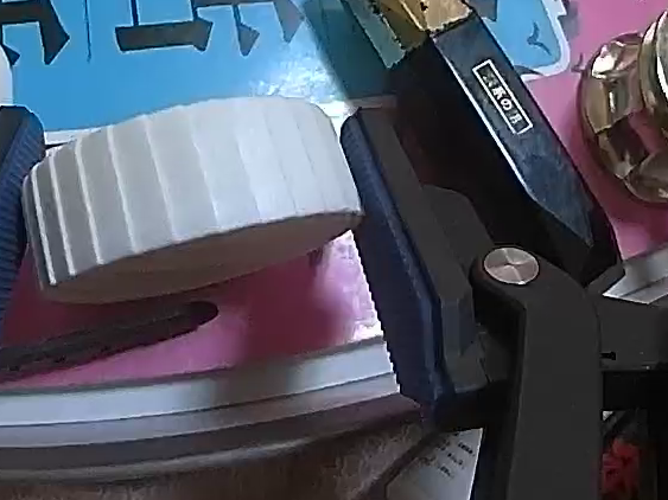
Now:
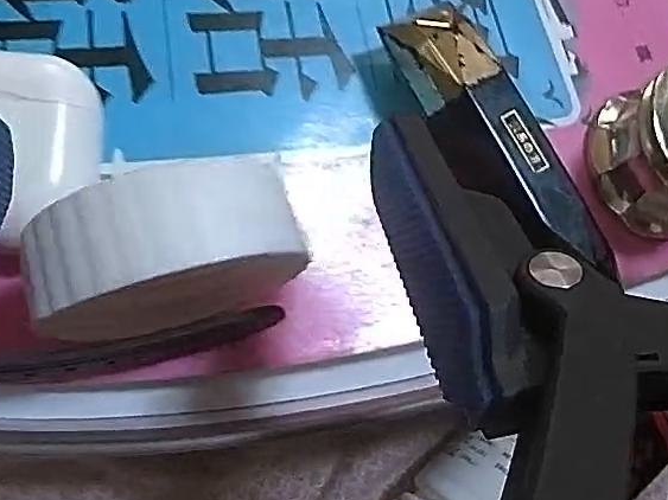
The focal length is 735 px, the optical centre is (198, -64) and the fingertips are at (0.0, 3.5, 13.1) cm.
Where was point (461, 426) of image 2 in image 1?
[431, 428]
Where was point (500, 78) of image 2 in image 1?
[470, 22]
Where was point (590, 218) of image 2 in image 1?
[583, 186]
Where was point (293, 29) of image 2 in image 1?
out of view
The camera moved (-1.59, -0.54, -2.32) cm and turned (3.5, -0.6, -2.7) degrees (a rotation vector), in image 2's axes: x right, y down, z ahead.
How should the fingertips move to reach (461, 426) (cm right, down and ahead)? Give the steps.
Match in image 1: (431, 428)
Lens distortion: too large to triangulate
Depth ≈ 13.3 cm
Right of the camera ≈ 6.0 cm
Down from the camera ≈ 11.3 cm
Offset = (right, down, depth) - fingertips = (6.0, 11.3, 13.3) - (0.0, 3.5, 13.1) = (6.0, 7.8, 0.2) cm
Between the fingers? no
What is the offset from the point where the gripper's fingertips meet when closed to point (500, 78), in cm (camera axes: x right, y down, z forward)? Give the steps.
Match in image 1: (470, 22)
Lens distortion: too large to triangulate
Depth ≈ 15.5 cm
Right of the camera ≈ 6.9 cm
Down from the camera ≈ 3.2 cm
Offset = (right, down, depth) - fingertips = (6.9, 3.2, 15.5) - (0.0, 3.5, 13.1) = (6.9, -0.3, 2.4) cm
Between the fingers? no
